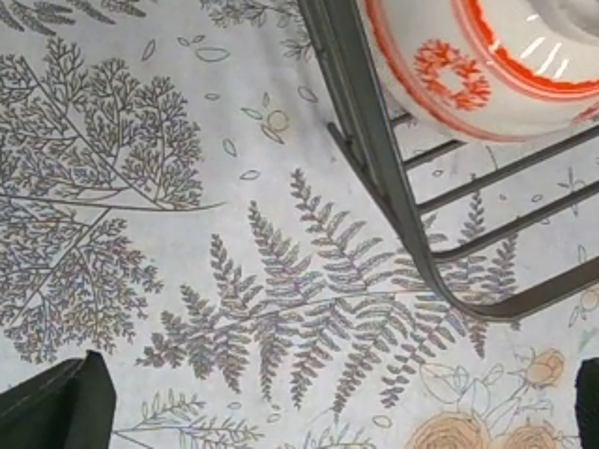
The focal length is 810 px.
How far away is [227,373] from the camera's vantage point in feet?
0.993

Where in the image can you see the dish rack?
[349,86]

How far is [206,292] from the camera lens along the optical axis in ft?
0.965

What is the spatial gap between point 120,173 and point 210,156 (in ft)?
0.102

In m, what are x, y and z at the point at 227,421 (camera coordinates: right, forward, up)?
(-0.027, 0.307, -0.076)

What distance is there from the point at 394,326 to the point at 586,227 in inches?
3.70

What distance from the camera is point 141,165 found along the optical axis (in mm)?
279

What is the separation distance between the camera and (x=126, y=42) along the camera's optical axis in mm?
269

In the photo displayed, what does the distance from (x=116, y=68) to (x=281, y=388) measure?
0.132m

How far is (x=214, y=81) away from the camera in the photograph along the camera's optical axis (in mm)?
280

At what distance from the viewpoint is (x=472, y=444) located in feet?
1.118

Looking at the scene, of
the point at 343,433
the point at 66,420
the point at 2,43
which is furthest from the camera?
the point at 343,433

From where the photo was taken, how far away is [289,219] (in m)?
0.297

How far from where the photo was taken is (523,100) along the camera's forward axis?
0.228 metres

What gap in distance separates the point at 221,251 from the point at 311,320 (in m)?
0.045

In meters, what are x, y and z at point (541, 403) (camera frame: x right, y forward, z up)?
(0.107, 0.347, -0.079)

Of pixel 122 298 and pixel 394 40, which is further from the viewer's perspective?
pixel 122 298

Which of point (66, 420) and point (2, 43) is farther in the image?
point (2, 43)
